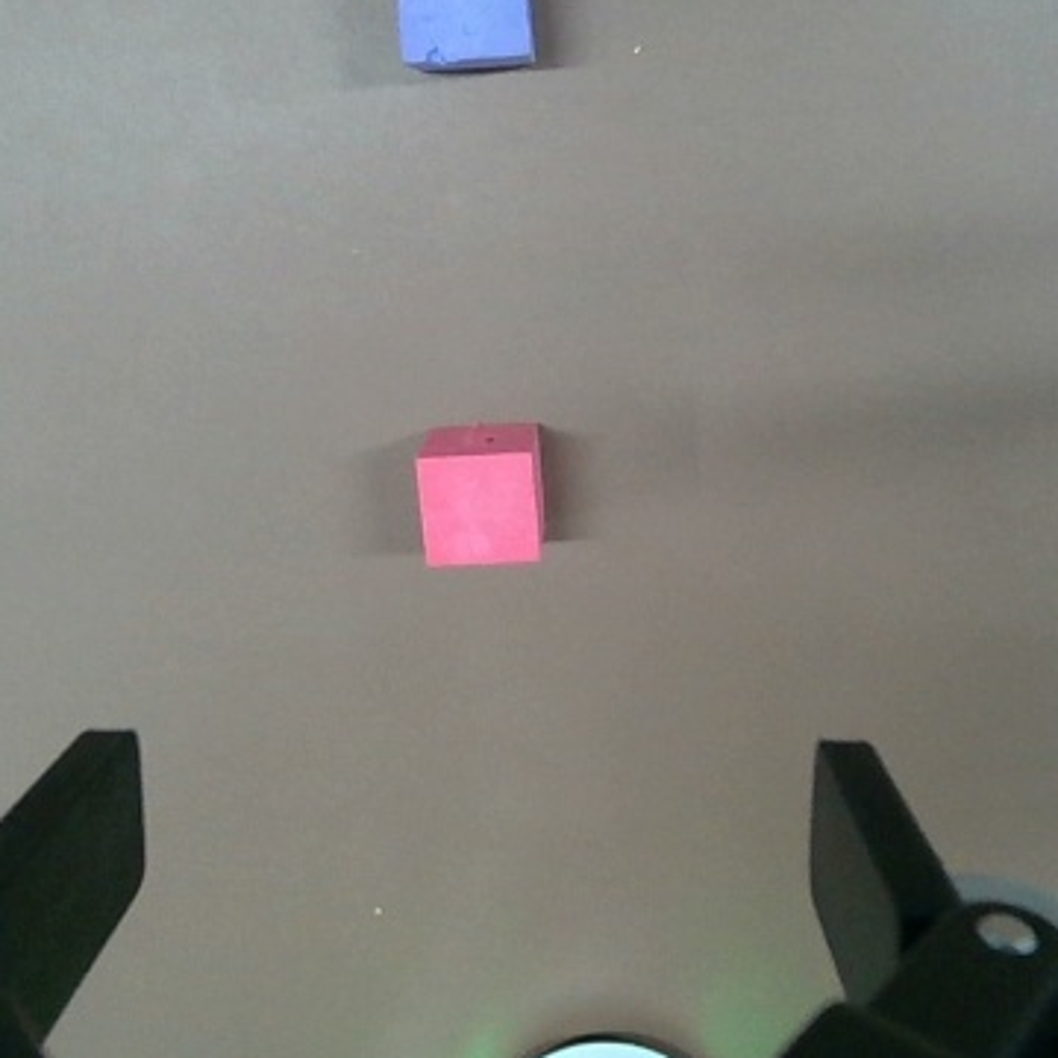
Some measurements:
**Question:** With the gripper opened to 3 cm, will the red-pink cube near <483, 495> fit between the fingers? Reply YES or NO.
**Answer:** NO.

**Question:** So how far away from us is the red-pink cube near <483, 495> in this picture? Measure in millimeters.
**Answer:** 582

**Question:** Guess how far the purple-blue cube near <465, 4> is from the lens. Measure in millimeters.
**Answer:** 536

